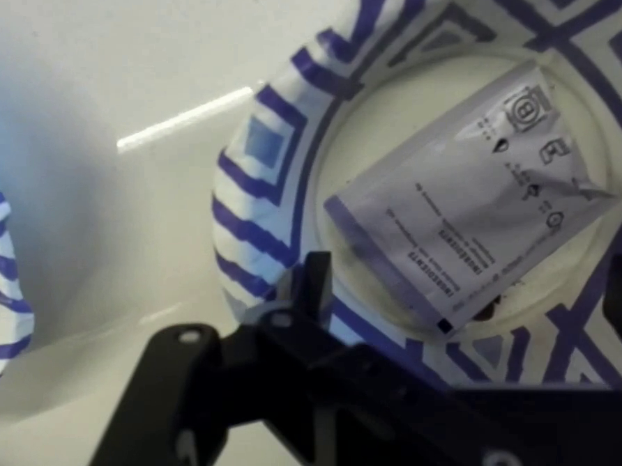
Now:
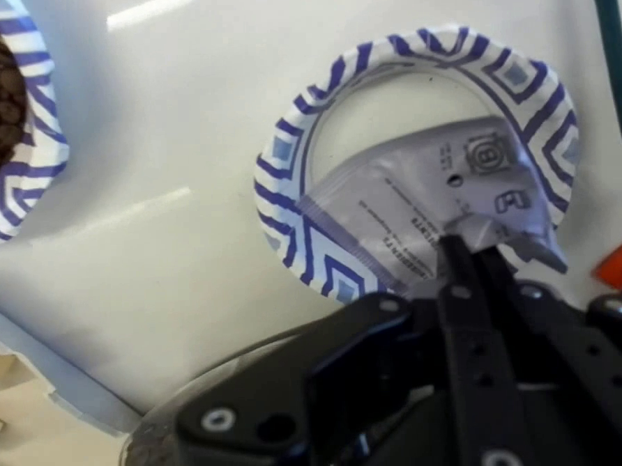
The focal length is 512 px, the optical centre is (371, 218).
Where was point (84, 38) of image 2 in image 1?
[72, 165]
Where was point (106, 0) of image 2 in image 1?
[100, 116]
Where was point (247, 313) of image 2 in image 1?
out of view
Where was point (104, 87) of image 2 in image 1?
[98, 225]
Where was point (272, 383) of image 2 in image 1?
on the gripper
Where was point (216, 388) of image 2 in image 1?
on the gripper
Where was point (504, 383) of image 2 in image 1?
on the gripper
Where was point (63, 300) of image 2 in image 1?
out of view
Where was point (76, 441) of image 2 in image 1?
out of view
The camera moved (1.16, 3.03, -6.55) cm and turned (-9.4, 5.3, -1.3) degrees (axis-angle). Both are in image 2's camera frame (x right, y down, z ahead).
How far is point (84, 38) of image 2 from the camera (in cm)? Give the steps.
Match in image 1: (72, 165)
Lens distortion: small
Without the rotation = (72, 165) rotated by (9.4, -5.3, 1.3) degrees = (-5, 63)
Shift in x = -5 - 84 = -89 px
Pixels from centre = -5 - 371 = -376 px
Depth = (focal length * move right - pixels from centre * move ahead) / shift = (512 * 1.16 - (-376) * (-6.55)) / (-89) = (593.92 - 2462.8) / (-89) = -1868.88 / (-89) = 21.0 cm
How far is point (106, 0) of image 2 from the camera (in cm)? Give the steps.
Match in image 1: (100, 116)
Lens distortion: small
Without the rotation = (100, 116) rotated by (9.4, -5.3, 1.3) degrees = (24, 8)
Shift in x = 24 - 106 = -82 px
Pixels from centre = 24 - 371 = -347 px
Depth = (focal length * move right - pixels from centre * move ahead) / shift = (512 * 1.16 - (-347) * (-6.55)) / (-82) = (593.92 - 2272.85) / (-82) = -1678.93 / (-82) = 20.5 cm
